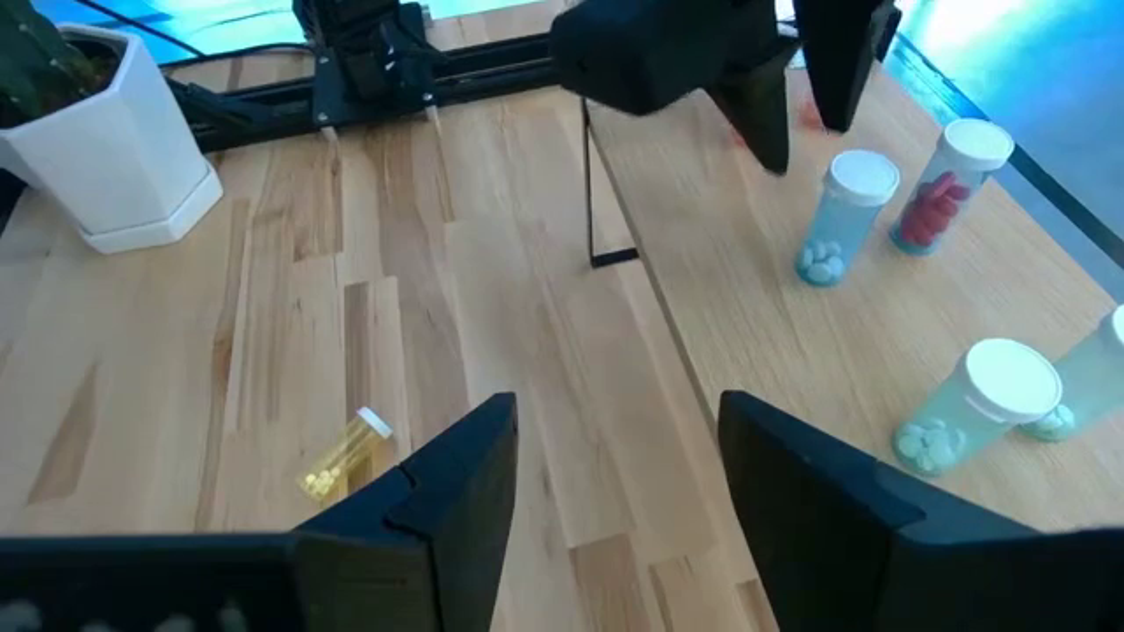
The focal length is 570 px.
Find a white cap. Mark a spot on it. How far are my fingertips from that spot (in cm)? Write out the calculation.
Where the fingertips would meet: pixel (628, 412), depth ≈ 10.9 cm
White cap: pixel (864, 176), depth ≈ 22.5 cm
Ahead = object depth - fingertip depth = 22.5 - 10.9 = 11.6 cm
Right of the fingertips ≈ 10.6 cm
Down from the fingertips ≈ -7.4 cm
Total distance = sqrt(ahead^2 + right^2 + down^2) = sqrt(11.6^2 + 10.6^2 + (-7.4)^2) = 17.4 cm
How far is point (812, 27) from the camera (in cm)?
22.2
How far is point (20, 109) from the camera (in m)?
0.407
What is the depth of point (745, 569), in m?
0.336
